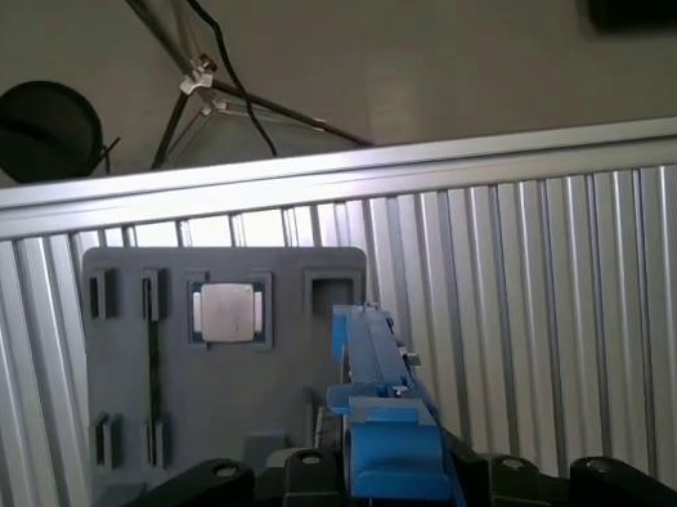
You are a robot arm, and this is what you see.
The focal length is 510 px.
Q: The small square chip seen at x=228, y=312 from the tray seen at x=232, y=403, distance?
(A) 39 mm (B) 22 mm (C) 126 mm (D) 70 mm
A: (D) 70 mm
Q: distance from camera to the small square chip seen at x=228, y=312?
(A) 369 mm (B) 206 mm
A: (A) 369 mm
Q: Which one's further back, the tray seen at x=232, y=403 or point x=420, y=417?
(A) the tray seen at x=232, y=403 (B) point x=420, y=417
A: (A) the tray seen at x=232, y=403
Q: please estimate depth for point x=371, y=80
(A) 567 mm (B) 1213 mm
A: (B) 1213 mm
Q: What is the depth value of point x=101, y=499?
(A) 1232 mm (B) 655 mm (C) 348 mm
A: (C) 348 mm
